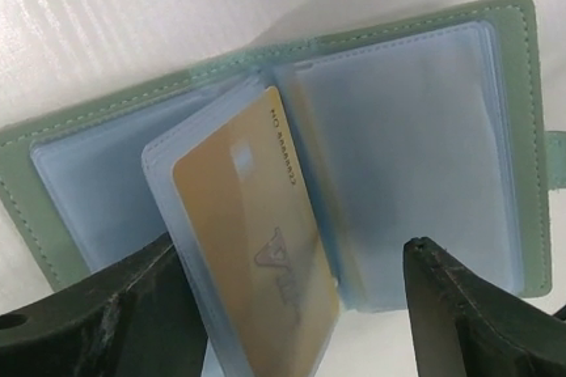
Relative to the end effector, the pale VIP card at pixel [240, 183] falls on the left.
